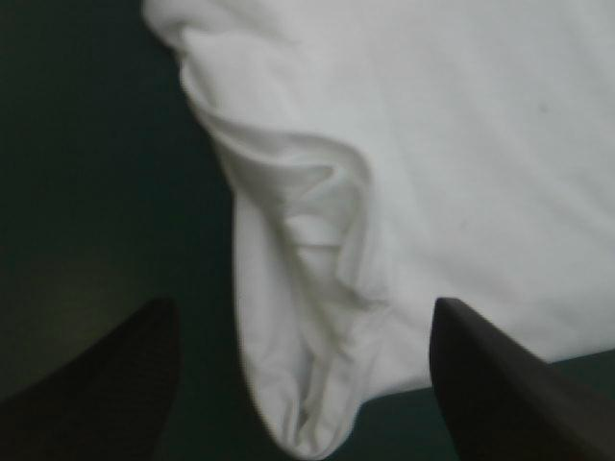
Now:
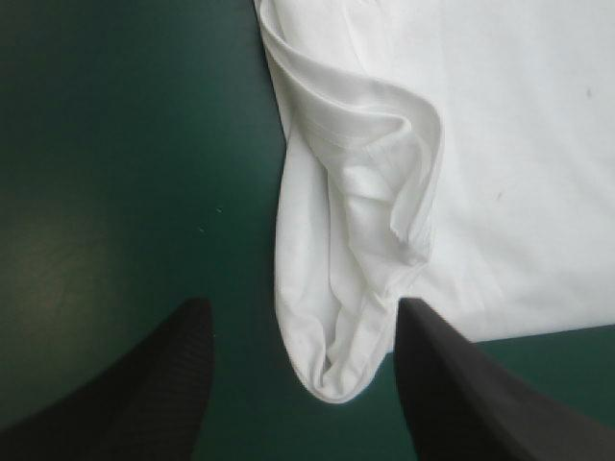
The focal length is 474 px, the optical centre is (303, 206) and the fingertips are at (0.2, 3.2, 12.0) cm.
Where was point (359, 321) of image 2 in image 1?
[328, 372]
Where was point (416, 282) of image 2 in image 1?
[388, 324]
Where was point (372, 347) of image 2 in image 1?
[344, 399]
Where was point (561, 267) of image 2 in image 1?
[542, 295]
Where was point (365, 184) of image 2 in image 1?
[311, 232]
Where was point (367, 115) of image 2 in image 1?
[296, 166]
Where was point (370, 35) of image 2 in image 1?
[294, 85]
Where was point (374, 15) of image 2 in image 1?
[294, 64]
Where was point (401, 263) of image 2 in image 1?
[360, 309]
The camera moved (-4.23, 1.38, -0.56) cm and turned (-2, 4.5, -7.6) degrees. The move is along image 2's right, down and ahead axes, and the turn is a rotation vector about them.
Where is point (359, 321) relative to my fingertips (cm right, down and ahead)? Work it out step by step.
In image 1: (328, 372)
Lens distortion: small
Without the rotation = (328, 372) rotated by (2, -4.5, 7.6) degrees = (270, 353)
Disparity in x = 270 - 359 = -89 px
Pixels from centre = 270 - 303 = -33 px
Depth = (focal length * move right - pixels from centre * move ahead) / disparity = (474 * (-4.23) - (-33) * (-0.56)) / (-89) = (-2005.02 - 18.48) / (-89) = -2023.5 / (-89) = 22.7 cm
Right of the camera = (x - centre x) * depth / focal length = (359 - 303) * 22.7 / 474 = 2.7 cm
Down from the camera = (y - centre y) * depth / focal length = (321 - 206) * 22.7 / 474 = 5.5 cm
Offset = (right, down, depth) - fingertips = (2.7, 5.5, 22.7) - (0.2, 3.2, 12.0) = (2.5, 2.3, 10.7) cm
Would the fingertips close on that exact spot? no
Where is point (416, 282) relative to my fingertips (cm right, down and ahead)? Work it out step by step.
In image 1: (388, 324)
Lens distortion: small
Without the rotation = (388, 324) rotated by (2, -4.5, 7.6) degrees = (335, 313)
Disparity in x = 335 - 416 = -81 px
Pixels from centre = 335 - 303 = 32 px
Depth = (focal length * move right - pixels from centre * move ahead) / disparity = (474 * (-4.23) - 32 * (-0.56)) / (-81) = (-2005.02 - (-17.92)) / (-81) = -1987.1 / (-81) = 24.5 cm
Right of the camera = (x - centre x) * depth / focal length = (416 - 303) * 24.5 / 474 = 5.8 cm
Down from the camera = (y - centre y) * depth / focal length = (282 - 206) * 24.5 / 474 = 3.9 cm
Offset = (right, down, depth) - fingertips = (5.8, 3.9, 24.5) - (0.2, 3.2, 12.0) = (5.6, 0.7, 12.5) cm
Would the fingertips close on that exact spot? no
